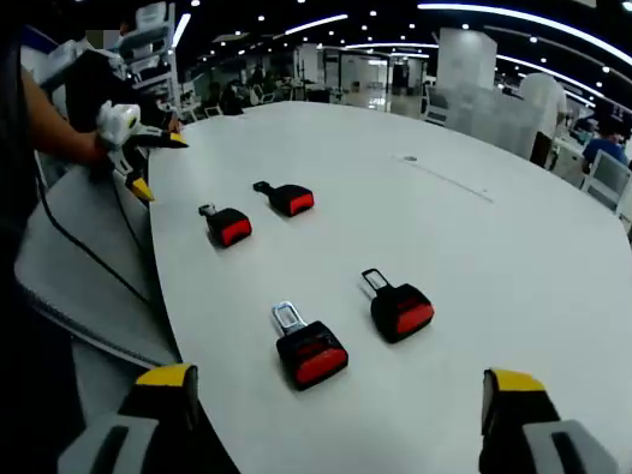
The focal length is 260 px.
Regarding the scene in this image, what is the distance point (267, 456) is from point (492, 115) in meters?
1.366

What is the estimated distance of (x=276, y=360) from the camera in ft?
0.695

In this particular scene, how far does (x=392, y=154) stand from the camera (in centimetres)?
64.0

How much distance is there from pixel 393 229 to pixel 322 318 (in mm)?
185

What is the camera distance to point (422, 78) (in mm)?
4249

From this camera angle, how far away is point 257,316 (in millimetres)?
253

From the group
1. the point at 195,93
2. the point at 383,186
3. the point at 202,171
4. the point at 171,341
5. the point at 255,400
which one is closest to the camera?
the point at 255,400

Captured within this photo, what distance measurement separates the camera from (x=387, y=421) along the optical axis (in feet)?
0.523

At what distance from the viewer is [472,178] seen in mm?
536

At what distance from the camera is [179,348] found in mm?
219

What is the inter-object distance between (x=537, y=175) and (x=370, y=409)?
3.089 feet

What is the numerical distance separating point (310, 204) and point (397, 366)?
27.6 cm

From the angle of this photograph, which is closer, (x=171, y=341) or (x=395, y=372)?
(x=395, y=372)

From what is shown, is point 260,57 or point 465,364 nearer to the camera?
point 465,364

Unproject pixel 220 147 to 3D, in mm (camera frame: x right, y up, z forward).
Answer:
(-325, 311, 788)

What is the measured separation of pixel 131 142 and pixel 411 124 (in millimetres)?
1062

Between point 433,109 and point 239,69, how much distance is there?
4.344 m

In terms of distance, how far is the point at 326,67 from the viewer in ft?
15.911

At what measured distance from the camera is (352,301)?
26.4cm

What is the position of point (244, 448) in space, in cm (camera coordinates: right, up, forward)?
(-6.0, -16.6, 14.4)

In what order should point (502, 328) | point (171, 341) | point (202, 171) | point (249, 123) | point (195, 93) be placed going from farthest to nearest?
1. point (195, 93)
2. point (249, 123)
3. point (202, 171)
4. point (171, 341)
5. point (502, 328)

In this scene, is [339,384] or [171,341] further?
[171,341]

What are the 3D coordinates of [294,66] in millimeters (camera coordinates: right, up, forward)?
(-519, 3882, 4816)
